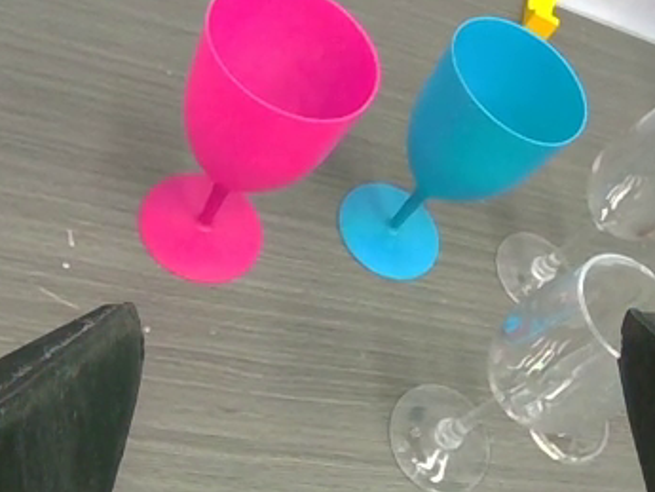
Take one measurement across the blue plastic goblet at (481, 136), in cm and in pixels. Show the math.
Actual span ≈ 18.3 cm
Edge pixels: (388, 277), (545, 41)
Apparent span = √((545 - 388)² + (277 - 41)²) = 283 px
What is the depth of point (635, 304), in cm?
38.0
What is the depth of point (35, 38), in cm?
51.0
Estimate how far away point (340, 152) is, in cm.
57.5
